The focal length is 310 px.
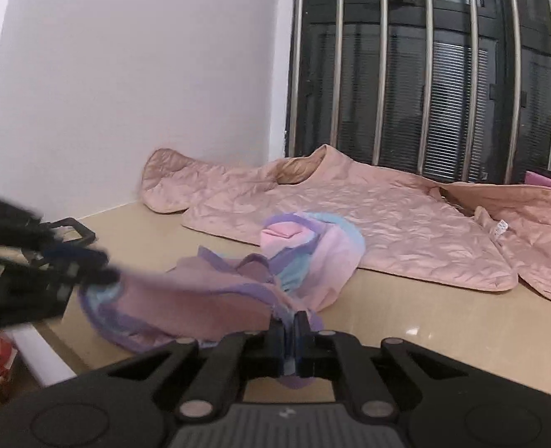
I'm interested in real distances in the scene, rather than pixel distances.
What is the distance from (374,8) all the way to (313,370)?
41.29 inches

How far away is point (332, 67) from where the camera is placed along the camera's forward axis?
904 millimetres

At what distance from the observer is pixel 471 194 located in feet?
1.963

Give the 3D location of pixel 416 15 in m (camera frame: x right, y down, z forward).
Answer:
(0.424, -0.659, 0.730)

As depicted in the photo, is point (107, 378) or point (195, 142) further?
point (195, 142)

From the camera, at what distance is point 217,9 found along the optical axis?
27.40 inches

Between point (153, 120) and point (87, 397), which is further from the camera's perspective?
point (153, 120)

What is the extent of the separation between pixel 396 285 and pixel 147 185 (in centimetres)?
54.8

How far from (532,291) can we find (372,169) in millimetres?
597

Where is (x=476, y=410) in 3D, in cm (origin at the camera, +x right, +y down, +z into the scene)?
(4.1, 3.8, 4.5)

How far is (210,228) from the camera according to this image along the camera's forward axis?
0.457 meters

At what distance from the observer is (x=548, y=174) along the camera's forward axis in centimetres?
55.7

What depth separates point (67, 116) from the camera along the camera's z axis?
17.33 inches

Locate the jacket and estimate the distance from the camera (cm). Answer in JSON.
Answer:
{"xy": [372, 218], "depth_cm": 53.6}

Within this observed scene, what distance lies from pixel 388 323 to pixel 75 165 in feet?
1.847

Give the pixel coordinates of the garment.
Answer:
(215, 297)

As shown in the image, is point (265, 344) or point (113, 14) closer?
point (265, 344)

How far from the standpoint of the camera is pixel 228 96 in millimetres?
848

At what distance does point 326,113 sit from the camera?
94.8cm
